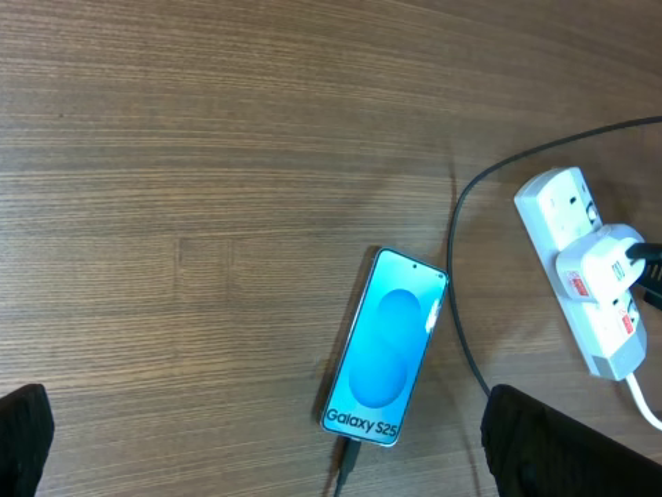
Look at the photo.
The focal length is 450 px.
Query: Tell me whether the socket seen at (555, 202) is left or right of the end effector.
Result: right
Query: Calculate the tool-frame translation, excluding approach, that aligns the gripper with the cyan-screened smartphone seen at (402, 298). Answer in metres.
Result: right 0.102 m, then down 0.117 m
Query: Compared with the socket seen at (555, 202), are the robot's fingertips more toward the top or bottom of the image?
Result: bottom
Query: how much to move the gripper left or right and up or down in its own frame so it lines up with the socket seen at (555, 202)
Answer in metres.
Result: right 0.239 m, then down 0.057 m
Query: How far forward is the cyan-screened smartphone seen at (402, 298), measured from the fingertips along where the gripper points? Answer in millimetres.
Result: roughly 228 mm
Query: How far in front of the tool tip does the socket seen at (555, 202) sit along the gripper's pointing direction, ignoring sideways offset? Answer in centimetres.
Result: roughly 28.5 cm
